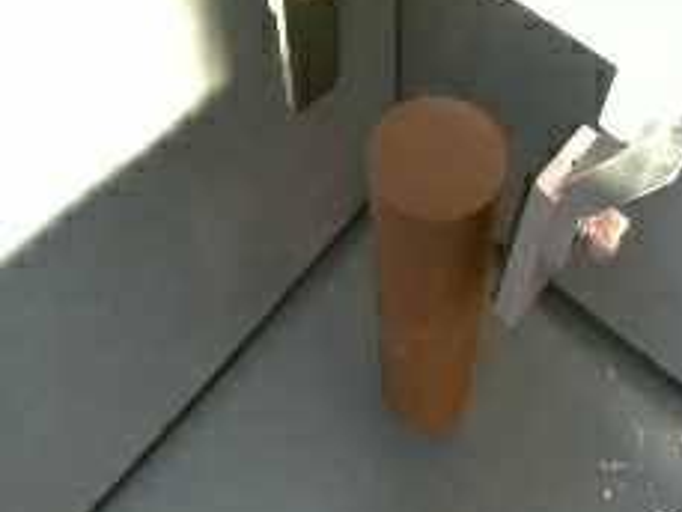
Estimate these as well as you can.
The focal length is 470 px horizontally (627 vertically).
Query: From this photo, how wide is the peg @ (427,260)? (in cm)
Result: Something like 3.5 centimetres.
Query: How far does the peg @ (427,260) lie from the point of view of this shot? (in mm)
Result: It's about 133 millimetres away.
